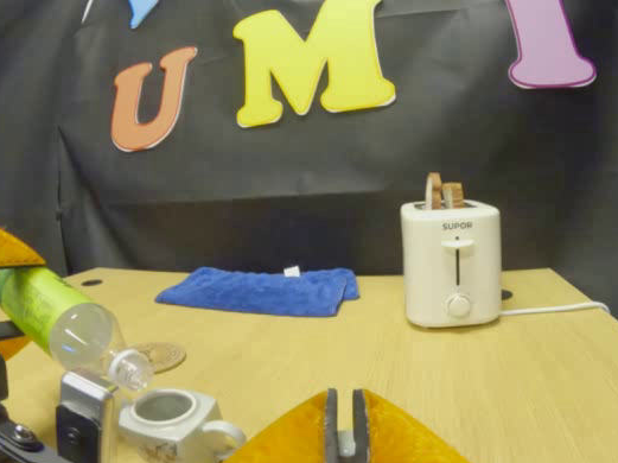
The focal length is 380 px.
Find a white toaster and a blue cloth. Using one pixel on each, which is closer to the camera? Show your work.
White toaster: pixel (448, 238), depth ~ 42.2 cm
Blue cloth: pixel (312, 293), depth ~ 59.7 cm
Depths: 42.2 < 59.7
Closer: white toaster
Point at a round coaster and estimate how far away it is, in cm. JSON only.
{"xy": [164, 353], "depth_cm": 38.4}
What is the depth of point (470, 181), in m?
0.62
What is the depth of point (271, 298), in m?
0.58
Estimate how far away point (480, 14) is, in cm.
53.9
